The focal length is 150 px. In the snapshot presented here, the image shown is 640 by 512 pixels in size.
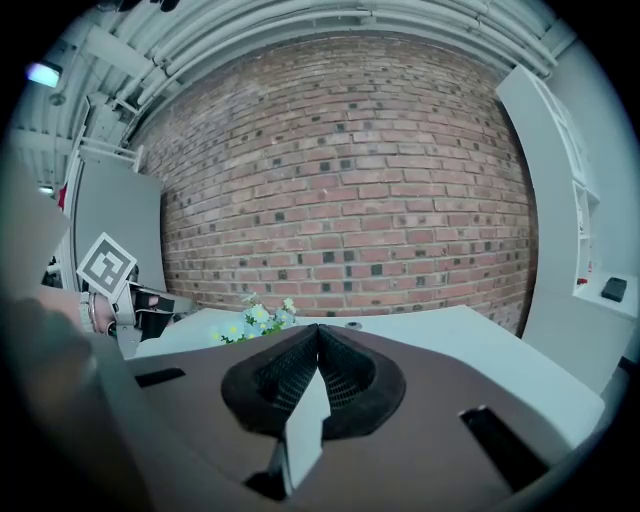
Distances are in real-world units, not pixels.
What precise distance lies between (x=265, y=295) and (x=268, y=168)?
21.51 inches

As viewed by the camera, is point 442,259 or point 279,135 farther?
point 279,135

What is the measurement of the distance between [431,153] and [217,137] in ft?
3.397

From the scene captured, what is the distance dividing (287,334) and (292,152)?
66.7 centimetres

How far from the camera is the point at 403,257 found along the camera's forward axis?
52.5cm

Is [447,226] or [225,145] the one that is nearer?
[447,226]

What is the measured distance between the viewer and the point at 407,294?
20.93 inches

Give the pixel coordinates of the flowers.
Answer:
(257,318)

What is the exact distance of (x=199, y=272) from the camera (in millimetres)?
679

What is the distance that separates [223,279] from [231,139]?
2.305 ft

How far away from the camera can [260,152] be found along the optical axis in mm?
570

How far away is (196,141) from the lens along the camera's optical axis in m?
0.620

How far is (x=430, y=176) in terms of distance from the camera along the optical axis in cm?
47.7

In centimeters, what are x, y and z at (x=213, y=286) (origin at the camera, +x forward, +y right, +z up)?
(67.0, -54.2, -16.3)

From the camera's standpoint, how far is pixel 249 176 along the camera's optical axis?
58.8 cm

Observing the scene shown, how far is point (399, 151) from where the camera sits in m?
0.487

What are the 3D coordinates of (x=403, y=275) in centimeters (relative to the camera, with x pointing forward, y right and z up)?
(52.9, 31.8, -8.0)

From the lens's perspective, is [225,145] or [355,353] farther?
[225,145]
